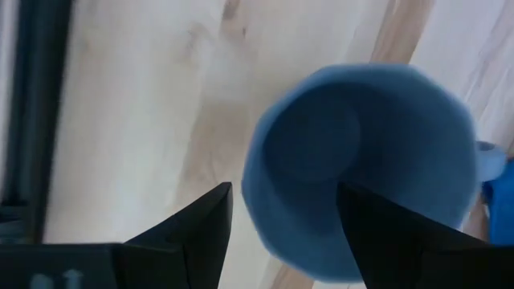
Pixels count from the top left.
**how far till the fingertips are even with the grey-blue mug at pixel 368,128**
71 mm

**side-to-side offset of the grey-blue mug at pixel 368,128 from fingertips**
62 mm to the right

